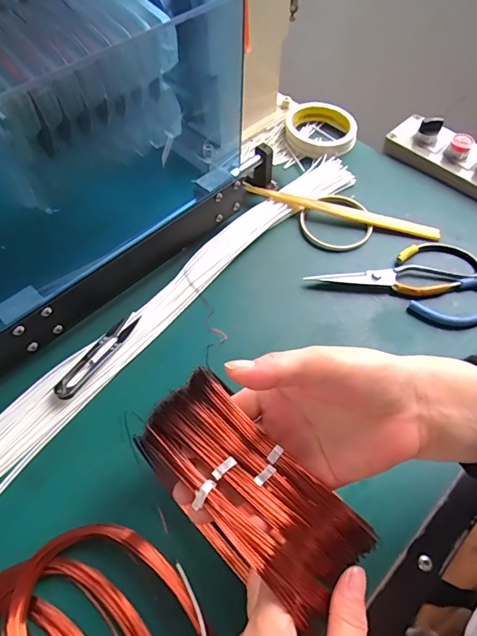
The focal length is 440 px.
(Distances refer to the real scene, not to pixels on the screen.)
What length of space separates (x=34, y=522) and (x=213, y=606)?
6.14 inches

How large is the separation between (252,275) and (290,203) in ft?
0.385

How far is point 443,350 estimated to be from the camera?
43.5 centimetres

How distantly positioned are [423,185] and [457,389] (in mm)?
402

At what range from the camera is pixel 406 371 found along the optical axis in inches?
9.29

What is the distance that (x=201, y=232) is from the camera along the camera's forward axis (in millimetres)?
476

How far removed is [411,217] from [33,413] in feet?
1.508

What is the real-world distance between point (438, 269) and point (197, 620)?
398mm

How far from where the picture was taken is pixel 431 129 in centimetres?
57.1

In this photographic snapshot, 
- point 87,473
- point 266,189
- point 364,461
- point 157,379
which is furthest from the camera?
point 266,189

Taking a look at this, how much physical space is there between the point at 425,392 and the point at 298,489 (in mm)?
88

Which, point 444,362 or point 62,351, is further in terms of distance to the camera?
point 62,351

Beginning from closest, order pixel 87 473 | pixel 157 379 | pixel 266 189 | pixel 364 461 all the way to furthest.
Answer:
pixel 364 461 < pixel 87 473 < pixel 157 379 < pixel 266 189

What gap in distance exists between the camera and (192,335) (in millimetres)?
433

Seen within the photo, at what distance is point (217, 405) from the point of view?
0.265 m

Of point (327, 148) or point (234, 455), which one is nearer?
point (234, 455)

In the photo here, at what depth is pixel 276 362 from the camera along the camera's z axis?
22.8cm

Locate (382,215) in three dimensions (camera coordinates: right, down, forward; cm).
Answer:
(16.9, -12.1, 51.1)

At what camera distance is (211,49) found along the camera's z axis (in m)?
0.455

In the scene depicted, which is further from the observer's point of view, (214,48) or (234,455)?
(214,48)

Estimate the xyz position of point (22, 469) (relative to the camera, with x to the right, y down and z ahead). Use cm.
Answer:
(-18.0, 12.6, 36.7)

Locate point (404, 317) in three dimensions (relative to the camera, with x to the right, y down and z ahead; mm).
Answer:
(170, 0, 445)

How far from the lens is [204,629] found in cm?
29.4
